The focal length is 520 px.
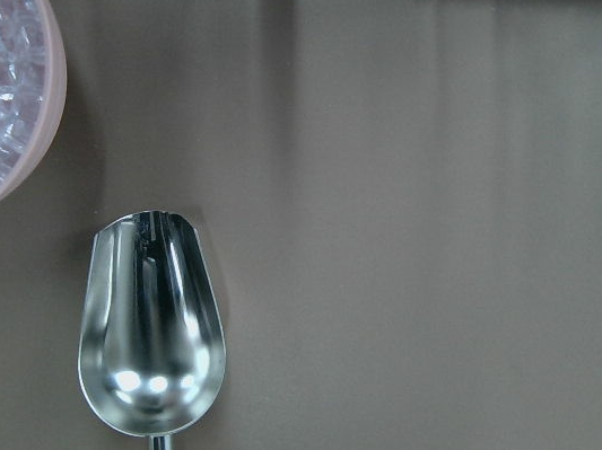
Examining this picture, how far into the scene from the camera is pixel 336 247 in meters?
0.378

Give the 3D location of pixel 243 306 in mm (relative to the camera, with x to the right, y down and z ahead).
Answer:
(-42, 59, 380)

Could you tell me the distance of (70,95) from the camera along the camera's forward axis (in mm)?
357

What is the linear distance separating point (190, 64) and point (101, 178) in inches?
4.00

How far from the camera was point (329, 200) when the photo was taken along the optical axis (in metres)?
0.374

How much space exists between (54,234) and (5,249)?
0.122 feet

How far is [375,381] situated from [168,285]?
0.168 meters

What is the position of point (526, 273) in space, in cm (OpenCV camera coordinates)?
(16.5, 3.6, 38.7)

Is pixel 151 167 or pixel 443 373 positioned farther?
pixel 443 373

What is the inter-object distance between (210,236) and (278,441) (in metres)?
0.163

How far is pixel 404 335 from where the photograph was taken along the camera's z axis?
1.274ft

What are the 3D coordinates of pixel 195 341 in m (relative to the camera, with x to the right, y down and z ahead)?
(-0.071, 0.078, 0.350)

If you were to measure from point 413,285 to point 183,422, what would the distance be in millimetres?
186

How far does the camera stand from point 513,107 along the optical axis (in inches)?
14.69

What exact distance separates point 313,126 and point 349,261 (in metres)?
0.100

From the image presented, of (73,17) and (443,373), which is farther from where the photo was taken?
(443,373)

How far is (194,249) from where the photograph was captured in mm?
359

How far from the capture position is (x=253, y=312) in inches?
15.00

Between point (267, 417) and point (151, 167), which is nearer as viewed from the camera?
point (151, 167)

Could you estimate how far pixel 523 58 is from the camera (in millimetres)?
370

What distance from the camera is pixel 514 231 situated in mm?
383
